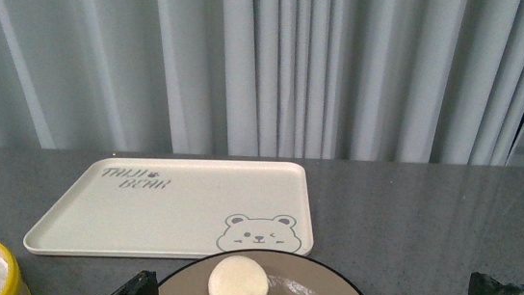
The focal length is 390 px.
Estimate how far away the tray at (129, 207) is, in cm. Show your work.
Actual span ≈ 37.8 cm
Opposite edges: (53, 205), (309, 211)
Span in pixels = sqrt((309 - 53)^2 + (211 - 205)^2) = 256 px
Distance from the camera = focal length * actual span / span in pixels = 390 * 37.8 / 256 = 57.6 cm
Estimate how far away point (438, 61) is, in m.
0.631
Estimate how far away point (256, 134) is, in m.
0.724
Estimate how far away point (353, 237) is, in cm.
52.4
